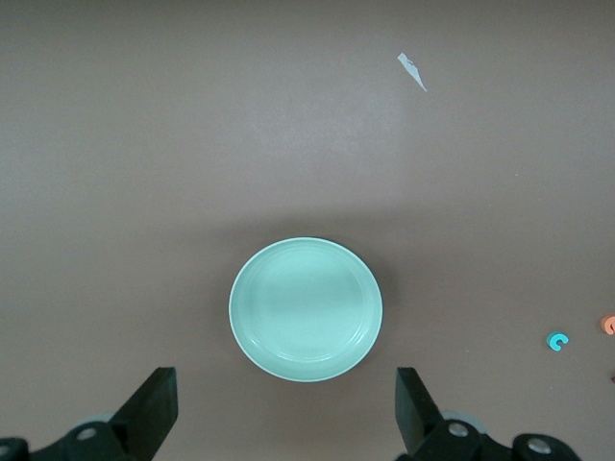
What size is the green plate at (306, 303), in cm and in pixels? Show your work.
Actual size: about 19.5 cm
Opposite edges: (230, 309), (381, 309)
Size in the image = 381 - 230 = 151 px
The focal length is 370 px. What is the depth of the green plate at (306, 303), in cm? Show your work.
Distance = focal length * actual size / size in the image = 370 * 19.5 / 151 = 47.8 cm
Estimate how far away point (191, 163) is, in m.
0.470
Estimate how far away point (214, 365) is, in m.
0.518
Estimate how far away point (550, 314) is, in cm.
49.9
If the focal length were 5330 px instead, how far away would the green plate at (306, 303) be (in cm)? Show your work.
Distance = focal length * actual size / size in the image = 5330 * 19.5 / 151 = 688.3 cm
